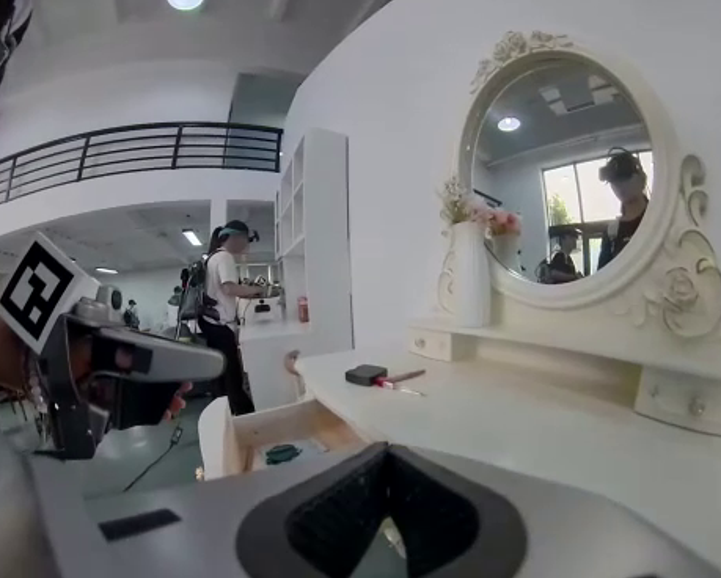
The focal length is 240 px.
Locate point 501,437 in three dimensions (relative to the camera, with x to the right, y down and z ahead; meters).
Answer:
(0.167, 0.174, 0.215)

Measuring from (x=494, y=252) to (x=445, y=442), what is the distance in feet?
1.538

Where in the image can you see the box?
(366, 374)

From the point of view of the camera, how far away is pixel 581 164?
357 mm

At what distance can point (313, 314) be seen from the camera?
1.262 m

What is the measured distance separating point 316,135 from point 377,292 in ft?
3.215

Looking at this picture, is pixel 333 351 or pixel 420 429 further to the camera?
pixel 333 351

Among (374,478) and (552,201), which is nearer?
(374,478)

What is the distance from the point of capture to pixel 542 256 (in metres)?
0.445

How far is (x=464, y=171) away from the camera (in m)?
0.611

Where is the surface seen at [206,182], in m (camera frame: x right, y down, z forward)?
(-2.144, -1.521, 3.043)

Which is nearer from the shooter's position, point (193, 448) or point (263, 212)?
point (193, 448)

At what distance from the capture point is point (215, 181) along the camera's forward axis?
309.7 centimetres

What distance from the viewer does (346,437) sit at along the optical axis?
456 mm

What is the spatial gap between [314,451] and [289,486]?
0.431m

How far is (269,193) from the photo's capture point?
11.182 feet

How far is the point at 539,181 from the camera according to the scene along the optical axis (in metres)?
0.447

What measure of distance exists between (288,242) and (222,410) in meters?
1.524
